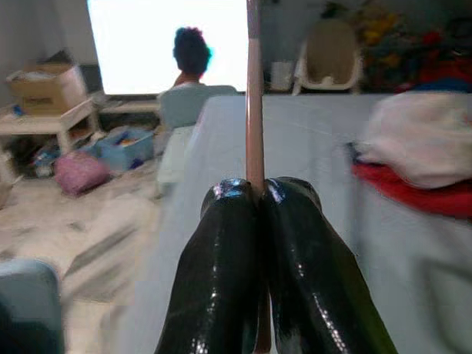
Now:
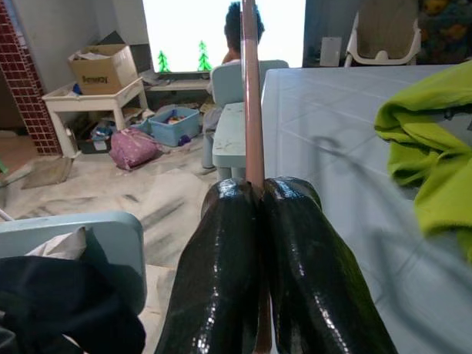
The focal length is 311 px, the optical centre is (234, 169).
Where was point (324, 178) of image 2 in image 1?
hidden
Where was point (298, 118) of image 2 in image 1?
[225, 154]
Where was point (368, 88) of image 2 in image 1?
[301, 119]
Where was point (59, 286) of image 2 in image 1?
out of view
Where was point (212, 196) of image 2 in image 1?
on the gripper
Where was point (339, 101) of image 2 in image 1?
[270, 135]
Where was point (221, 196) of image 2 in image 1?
on the gripper
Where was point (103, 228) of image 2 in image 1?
[8, 281]
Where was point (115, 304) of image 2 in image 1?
out of view
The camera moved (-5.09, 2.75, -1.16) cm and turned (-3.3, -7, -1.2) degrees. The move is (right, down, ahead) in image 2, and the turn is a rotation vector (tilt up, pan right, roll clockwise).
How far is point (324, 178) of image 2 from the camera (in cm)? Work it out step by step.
In image 1: hidden, so can't triangulate
Estimated depth ≈ 30.5 cm
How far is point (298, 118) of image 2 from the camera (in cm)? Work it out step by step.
In image 1: (225, 154)
Lens distortion: small
With the camera's turn undone = (225, 154) rotated by (3.3, 7, 1.2) degrees = (264, 136)
Disparity in x = 264 - 298 = -34 px
Pixels from centre = 264 - 234 = 30 px
Depth = (focal length · move right - pixels from centre · move ahead) / disparity = (311 · (-5.09) - 30 · (-1.16)) / (-34) = (-1582.99 - (-34.8)) / (-34) = -1548.19 / (-34) = 45.5 cm
